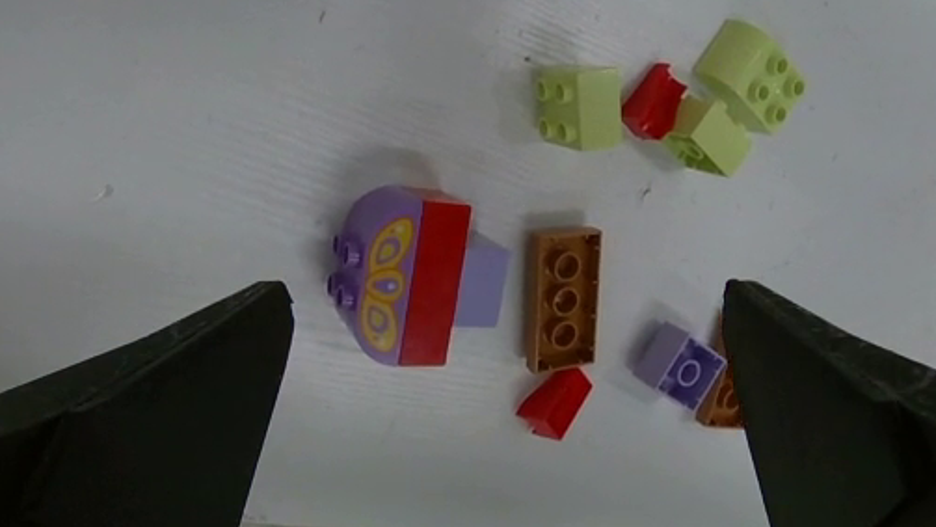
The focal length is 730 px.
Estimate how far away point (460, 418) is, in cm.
32.5
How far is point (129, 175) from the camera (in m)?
0.245
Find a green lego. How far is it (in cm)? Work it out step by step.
Position in the image: (745, 67)
Edges: (715, 39), (787, 112)
Apparent span = √((787 - 715)² + (112 - 39)²) = 103 px
Actual span ≈ 4.9 cm
Distance = focal length × actual span / apparent span = 730 × 4.9 / 103 = 34.7 cm
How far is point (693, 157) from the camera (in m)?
0.338
